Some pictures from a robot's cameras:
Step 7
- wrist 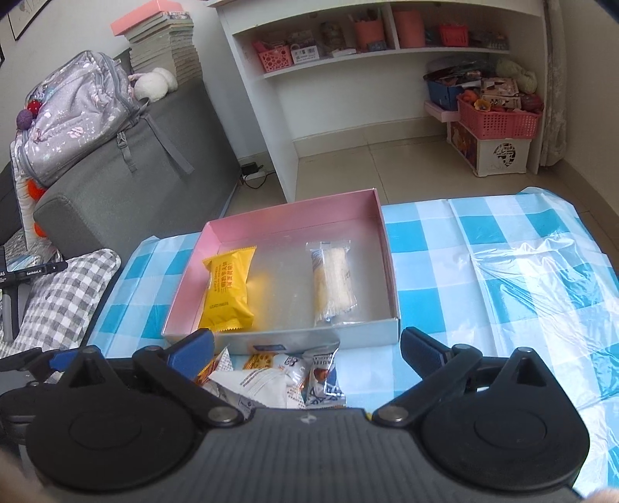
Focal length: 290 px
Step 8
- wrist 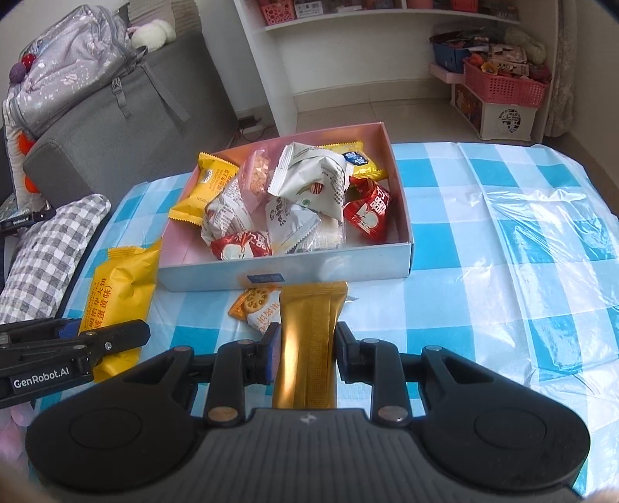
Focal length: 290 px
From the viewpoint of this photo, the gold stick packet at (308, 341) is 13 centimetres away.
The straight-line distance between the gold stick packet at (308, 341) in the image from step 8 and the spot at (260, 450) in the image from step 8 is 8 centimetres.
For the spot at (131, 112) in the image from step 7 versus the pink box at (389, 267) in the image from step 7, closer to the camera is the pink box at (389, 267) in the image from step 7.
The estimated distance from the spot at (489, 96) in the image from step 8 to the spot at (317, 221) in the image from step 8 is 87 centimetres.
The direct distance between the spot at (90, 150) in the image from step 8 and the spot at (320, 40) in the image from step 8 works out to 95 centimetres.
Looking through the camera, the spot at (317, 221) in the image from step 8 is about 25 centimetres away.
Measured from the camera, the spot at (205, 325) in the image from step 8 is 26 centimetres away.
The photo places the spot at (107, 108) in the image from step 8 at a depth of 43 centimetres.
